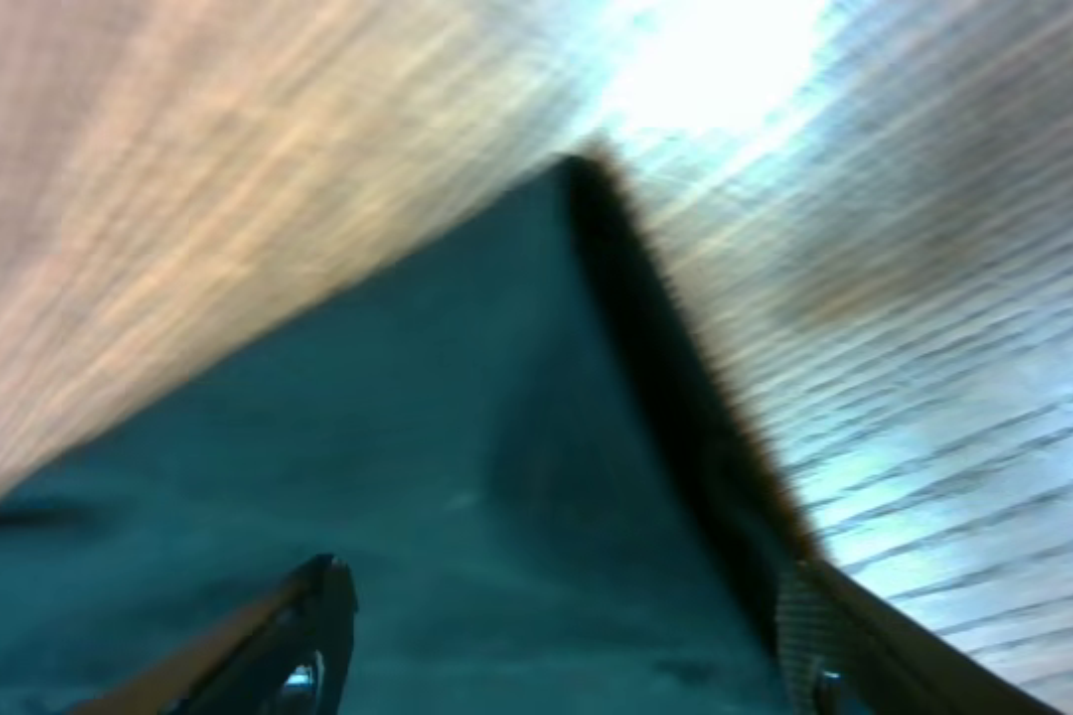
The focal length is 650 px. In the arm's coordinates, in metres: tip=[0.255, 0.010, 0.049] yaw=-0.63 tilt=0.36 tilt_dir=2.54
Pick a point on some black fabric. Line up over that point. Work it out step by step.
Black fabric: pixel (414, 437)
Going straight down, the gripper lands at: (657, 410)
Gap right in the picture ≈ -0.065 m
Gap up in the picture ≈ -0.021 m
Picture right, in the arm's axes = (cos(yaw), sin(yaw)) = (cos(-0.63), sin(-0.63)) = (0.808, -0.589)
Picture up, in the arm's axes = (-sin(yaw), cos(yaw)) = (0.589, 0.808)
Move = gap right * picture right + gap up * picture up = -0.065 * (0.808, -0.589) + (-0.021) * (0.589, 0.808) = (-0.065, 0.021) m
Target = tip + move = (0.255, 0.010) + (-0.065, 0.021) = (0.190, 0.031) m
Distance to move = sqrt((-0.065)^2 + 0.021^2) = 0.068 m
Lined up before moving (within 0.02 m)? 0.068 >= 0.02, so no
